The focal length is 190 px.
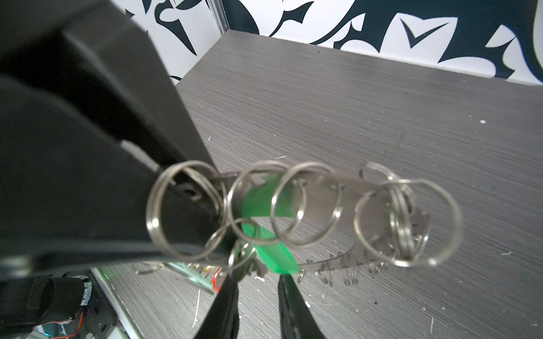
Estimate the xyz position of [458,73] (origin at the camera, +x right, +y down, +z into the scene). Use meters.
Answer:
(0.407, -0.188, 0.388)

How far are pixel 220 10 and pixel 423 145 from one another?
0.725m

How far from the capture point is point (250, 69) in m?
0.549

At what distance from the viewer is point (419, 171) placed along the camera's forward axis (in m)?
0.322

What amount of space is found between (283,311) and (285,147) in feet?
1.151

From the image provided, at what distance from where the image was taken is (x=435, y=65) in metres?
0.433

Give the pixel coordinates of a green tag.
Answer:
(273, 255)

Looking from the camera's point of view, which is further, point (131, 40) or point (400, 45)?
point (400, 45)

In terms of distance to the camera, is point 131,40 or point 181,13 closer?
point 131,40

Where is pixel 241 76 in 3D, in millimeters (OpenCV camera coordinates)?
(-54, -258, 546)

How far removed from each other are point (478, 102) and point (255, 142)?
1.402 feet

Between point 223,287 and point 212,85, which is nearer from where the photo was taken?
point 223,287

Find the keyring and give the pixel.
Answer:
(352,191)

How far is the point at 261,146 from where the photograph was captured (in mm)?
419

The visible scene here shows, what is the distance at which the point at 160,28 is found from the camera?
56.0 cm

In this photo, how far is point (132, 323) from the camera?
319 mm

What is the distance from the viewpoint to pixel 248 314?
288 mm

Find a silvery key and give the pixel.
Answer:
[188, 274]

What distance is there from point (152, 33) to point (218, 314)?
0.707 metres

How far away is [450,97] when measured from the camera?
37.0cm
